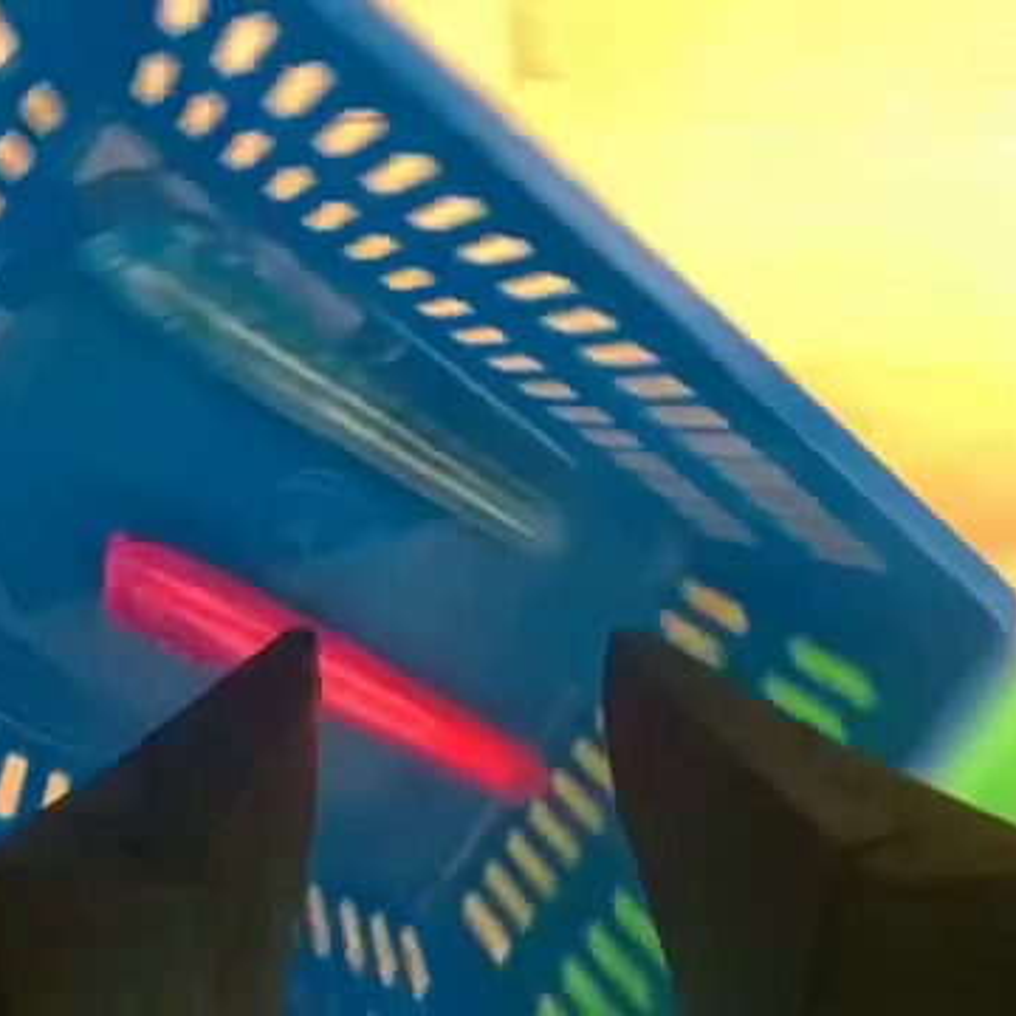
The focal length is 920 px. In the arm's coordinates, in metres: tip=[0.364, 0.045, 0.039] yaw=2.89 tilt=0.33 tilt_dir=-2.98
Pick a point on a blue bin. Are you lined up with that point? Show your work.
Blue bin: pixel (128, 277)
Going straight down, the gripper lands at: (352, 554)
Gap right in the image ≈ -0.035 m
Gap up in the image ≈ 0.046 m
Image right, in the arm's axes = (cos(yaw), sin(yaw)) = (cos(2.89), sin(2.89)) = (-0.969, 0.249)
Image up, in the arm's axes = (-sin(yaw), cos(yaw)) = (-0.249, -0.969)
Move = gap right × image right + gap up × image up = -0.035 × (-0.969, 0.249) + 0.046 × (-0.249, -0.969) = (0.022, -0.053) m
Goal = tip + move = (0.364, 0.045) + (0.022, -0.053) = (0.386, -0.008) m
Length of the move = √(0.022² + (-0.053)²) = 0.057 m
Lined up (within 0.02 m)? 0.057 ≥ 0.02, so no
